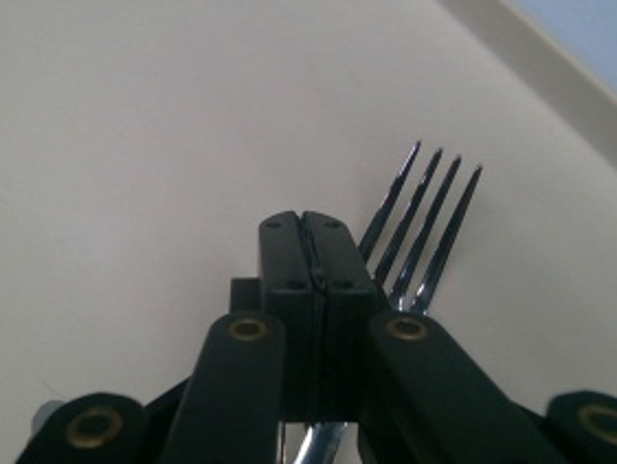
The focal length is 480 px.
How far off is the fork at (422, 232) from point (409, 273)? -> 1.3 cm
Where along the depth axis is the fork at (422, 232), counting from the camera? -> 14.2 cm
Camera distance of point (264, 38)? -> 16.4 cm
what depth is point (148, 368) at -> 13.1 cm
